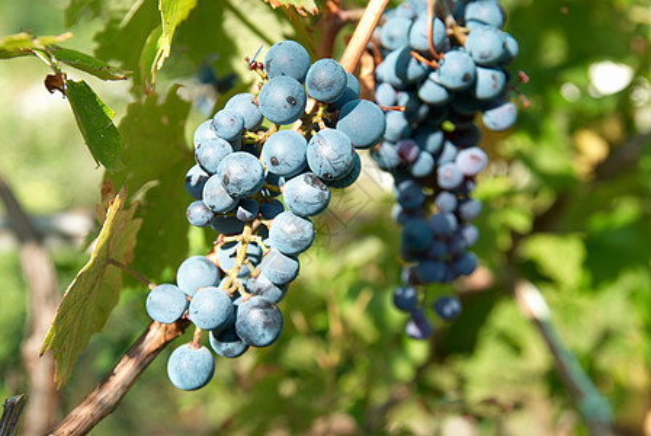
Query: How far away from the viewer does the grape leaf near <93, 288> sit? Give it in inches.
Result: 11.2
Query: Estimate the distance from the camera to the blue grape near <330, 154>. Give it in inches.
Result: 9.7
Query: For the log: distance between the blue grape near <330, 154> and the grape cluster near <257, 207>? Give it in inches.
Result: 1.3
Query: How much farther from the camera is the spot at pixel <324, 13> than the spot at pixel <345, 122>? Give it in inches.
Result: 2.6
